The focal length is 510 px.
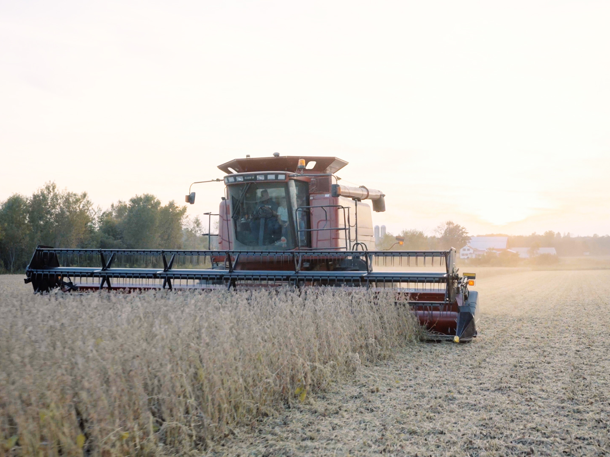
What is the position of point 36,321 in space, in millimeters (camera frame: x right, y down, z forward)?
(-1862, 646, 3534)

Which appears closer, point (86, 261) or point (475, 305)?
point (475, 305)

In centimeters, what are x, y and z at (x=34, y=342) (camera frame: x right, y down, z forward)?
(-160, 68, 301)

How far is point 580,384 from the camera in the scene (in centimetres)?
512

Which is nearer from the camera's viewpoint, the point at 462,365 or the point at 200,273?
the point at 462,365

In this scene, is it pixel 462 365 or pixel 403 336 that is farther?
pixel 403 336

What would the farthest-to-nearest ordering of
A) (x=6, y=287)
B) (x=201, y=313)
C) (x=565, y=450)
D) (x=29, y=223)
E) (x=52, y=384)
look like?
1. (x=29, y=223)
2. (x=6, y=287)
3. (x=201, y=313)
4. (x=565, y=450)
5. (x=52, y=384)

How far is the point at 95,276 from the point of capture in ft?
26.4

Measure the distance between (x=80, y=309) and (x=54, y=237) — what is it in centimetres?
3768

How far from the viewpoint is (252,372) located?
3993 mm

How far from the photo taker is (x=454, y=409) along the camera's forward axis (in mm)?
4241

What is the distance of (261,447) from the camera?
346cm

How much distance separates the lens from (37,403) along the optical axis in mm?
2561

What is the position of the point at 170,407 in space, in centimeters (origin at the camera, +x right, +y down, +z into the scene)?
(-88, 117, 333)

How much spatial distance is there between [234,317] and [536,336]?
6.15 metres

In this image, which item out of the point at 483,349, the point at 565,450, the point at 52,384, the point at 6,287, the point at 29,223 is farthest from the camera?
the point at 29,223

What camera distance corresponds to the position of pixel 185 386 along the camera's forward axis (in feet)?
10.9

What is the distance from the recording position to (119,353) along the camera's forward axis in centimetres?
307

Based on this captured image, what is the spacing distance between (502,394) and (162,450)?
10.3 ft

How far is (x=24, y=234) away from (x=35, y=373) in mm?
37981

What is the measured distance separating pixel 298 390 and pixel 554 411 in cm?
214

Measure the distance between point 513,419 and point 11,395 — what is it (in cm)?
348

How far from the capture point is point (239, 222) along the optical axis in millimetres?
9263
